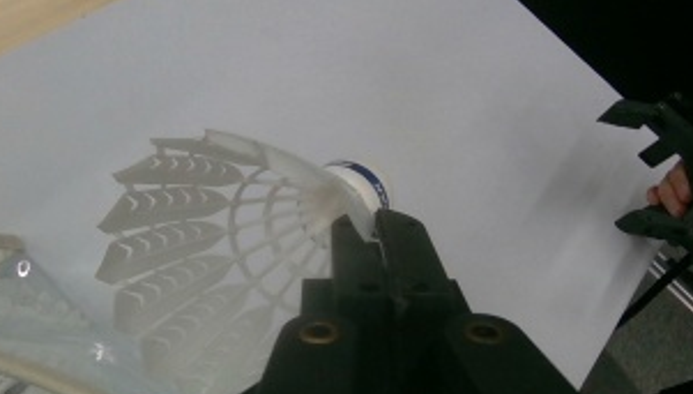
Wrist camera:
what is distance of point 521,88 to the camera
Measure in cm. Roughly 53 centimetres
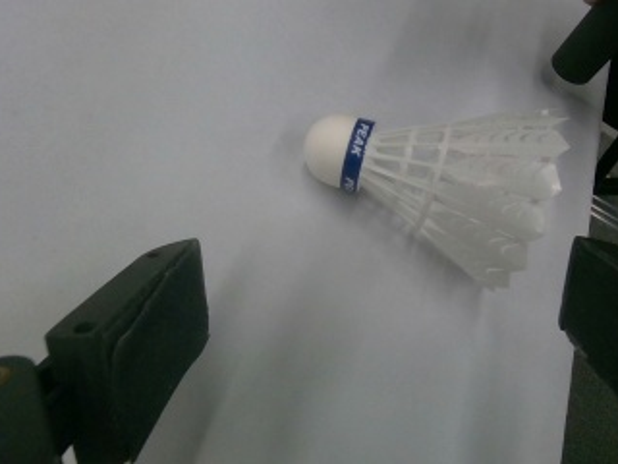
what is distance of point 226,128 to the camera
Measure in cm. Roughly 16 centimetres
